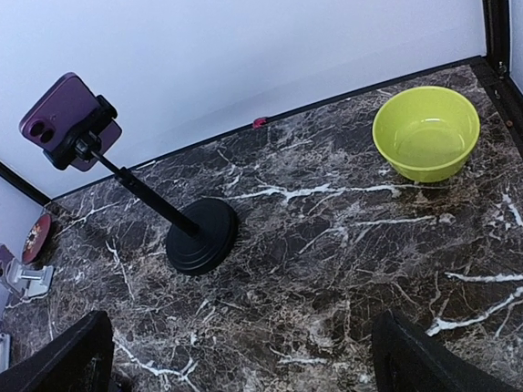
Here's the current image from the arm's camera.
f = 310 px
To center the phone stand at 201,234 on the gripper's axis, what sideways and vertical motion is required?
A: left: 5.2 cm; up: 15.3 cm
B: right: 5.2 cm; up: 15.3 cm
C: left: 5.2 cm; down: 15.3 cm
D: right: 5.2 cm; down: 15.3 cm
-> C
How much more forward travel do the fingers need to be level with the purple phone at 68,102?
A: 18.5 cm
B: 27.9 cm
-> A
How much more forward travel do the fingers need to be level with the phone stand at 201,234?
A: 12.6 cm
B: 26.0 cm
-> B
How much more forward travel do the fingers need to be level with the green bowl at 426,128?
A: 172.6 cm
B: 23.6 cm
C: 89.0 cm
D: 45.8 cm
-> B
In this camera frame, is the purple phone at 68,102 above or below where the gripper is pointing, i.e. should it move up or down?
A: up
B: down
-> A
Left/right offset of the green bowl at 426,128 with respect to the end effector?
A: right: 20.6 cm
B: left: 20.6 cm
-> A
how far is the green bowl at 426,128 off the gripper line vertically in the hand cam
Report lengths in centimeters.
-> Up: 0.2 cm.
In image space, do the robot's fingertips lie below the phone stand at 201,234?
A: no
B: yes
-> B
